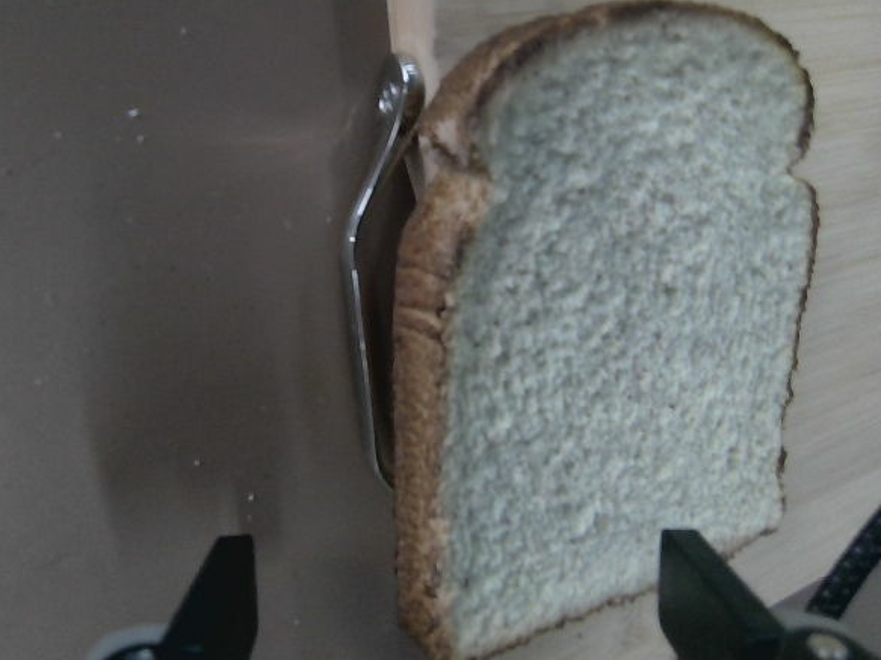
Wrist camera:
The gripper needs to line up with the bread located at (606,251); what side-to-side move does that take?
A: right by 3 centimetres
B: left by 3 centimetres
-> A: right by 3 centimetres
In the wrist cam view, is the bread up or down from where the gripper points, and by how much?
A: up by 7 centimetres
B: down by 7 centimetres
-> A: up by 7 centimetres
